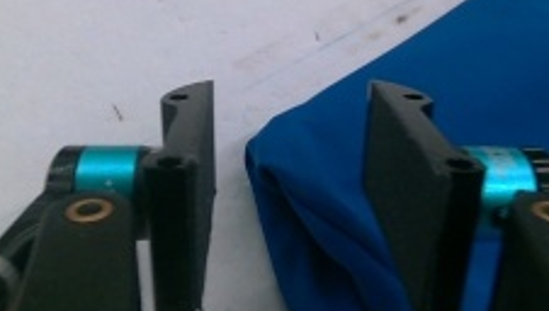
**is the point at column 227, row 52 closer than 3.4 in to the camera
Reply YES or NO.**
NO

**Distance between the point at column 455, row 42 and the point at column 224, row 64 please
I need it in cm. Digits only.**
7.1

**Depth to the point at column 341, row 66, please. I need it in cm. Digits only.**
16.0

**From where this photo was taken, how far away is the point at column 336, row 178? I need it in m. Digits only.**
0.117

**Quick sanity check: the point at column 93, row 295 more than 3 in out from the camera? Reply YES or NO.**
NO

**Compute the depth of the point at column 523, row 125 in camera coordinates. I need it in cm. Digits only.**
14.8

